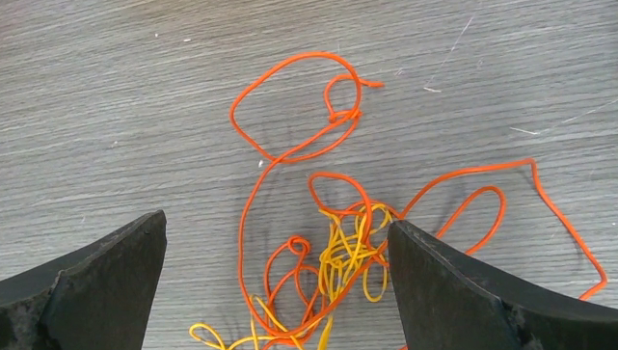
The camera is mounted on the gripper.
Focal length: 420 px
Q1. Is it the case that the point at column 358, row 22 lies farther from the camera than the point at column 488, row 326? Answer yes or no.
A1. yes

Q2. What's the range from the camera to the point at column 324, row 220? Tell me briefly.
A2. Approximately 21.4 cm.

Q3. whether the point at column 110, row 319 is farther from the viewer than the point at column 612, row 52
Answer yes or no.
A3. no

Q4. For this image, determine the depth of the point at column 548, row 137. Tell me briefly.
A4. Maybe 20.2 cm.

